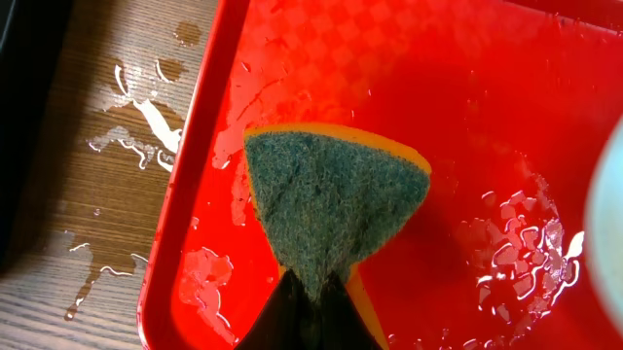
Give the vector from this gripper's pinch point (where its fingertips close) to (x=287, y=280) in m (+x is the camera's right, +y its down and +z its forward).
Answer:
(-0.006, -0.006, -0.011)

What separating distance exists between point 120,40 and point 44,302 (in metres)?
0.170

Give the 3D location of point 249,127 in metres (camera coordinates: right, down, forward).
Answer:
(-0.039, -0.030, 0.199)

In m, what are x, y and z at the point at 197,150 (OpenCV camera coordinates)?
(-0.070, -0.016, 0.192)

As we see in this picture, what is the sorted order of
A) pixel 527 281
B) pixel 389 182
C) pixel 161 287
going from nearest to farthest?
1. pixel 389 182
2. pixel 161 287
3. pixel 527 281

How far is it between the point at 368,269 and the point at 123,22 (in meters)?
0.222

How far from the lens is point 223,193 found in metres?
0.196

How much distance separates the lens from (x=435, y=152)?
20.5 centimetres

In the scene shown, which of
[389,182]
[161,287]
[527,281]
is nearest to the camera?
[389,182]

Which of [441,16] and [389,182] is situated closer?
[389,182]

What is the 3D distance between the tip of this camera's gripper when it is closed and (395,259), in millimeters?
121

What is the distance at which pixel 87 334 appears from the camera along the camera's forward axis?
19.3 centimetres

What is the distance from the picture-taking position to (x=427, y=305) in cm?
20.2

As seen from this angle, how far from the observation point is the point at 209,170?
196 millimetres

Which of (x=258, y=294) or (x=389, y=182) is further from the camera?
(x=258, y=294)

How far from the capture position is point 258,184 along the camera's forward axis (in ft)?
0.304

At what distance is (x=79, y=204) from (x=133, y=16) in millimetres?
125

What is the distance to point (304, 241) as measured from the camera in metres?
0.084

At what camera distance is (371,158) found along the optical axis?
0.094 m

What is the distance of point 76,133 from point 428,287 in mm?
244

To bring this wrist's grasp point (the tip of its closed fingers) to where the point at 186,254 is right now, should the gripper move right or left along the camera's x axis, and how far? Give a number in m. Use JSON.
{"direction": "left", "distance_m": 0.077}

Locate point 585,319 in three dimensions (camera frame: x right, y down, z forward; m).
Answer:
(0.181, 0.095, 0.207)

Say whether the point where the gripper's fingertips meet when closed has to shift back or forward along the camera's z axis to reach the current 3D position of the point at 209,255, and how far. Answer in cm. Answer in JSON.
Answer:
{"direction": "forward", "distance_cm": 10.0}

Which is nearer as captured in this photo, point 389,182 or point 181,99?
point 389,182

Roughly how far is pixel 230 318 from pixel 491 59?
0.781 ft

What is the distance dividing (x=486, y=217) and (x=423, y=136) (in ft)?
0.220

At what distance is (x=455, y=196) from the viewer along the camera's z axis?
205 mm
